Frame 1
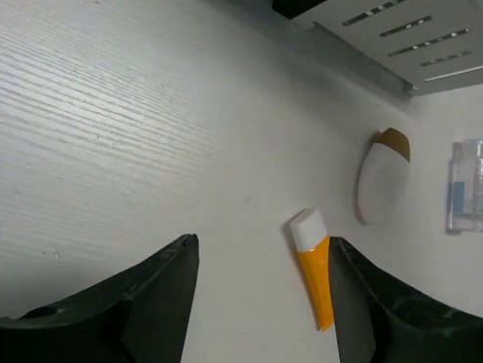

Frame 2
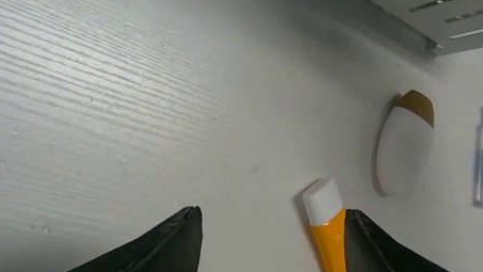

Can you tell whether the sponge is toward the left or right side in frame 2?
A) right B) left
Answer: A)
